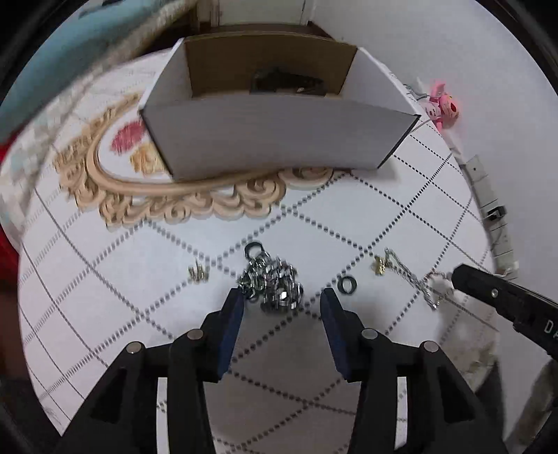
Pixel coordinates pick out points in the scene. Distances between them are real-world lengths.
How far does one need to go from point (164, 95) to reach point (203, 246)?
0.11m

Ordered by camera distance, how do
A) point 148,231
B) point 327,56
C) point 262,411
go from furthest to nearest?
point 327,56 > point 148,231 > point 262,411

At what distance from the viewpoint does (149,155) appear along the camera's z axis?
150mm

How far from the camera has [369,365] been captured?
2.41 inches

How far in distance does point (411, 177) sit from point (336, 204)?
96 mm

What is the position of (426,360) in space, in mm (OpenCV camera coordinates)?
(54, 46, 56)

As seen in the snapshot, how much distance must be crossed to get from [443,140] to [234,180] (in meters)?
0.28

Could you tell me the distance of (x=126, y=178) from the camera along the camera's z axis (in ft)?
0.46

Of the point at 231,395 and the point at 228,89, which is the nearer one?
the point at 231,395

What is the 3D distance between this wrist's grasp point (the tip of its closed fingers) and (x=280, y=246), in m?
0.03

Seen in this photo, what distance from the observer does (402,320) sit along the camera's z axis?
0.13 metres

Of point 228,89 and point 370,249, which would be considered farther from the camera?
point 228,89

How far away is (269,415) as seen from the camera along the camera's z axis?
102 mm

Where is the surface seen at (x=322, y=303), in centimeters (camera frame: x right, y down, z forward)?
(2.3, 3.6, 11.3)

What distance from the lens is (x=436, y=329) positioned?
13.2 cm

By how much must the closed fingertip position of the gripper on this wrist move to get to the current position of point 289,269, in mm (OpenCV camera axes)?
(6, -15, 4)

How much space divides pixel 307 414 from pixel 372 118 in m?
0.20

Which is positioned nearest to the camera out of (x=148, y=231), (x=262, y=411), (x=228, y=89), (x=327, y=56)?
(x=262, y=411)

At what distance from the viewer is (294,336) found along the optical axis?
12.2cm

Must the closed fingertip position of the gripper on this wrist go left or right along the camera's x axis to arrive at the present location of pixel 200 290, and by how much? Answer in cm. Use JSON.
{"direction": "left", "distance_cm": 5.0}

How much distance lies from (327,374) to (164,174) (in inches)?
7.33

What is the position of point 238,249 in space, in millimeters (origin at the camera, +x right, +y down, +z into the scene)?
(-27, 7, 135)

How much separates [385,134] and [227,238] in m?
0.13

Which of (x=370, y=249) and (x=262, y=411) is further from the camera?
(x=370, y=249)

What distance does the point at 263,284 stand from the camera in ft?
0.42

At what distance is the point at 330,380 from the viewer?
114 mm

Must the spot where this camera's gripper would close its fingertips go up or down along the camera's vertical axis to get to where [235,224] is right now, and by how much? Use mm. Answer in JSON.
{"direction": "up", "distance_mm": 44}
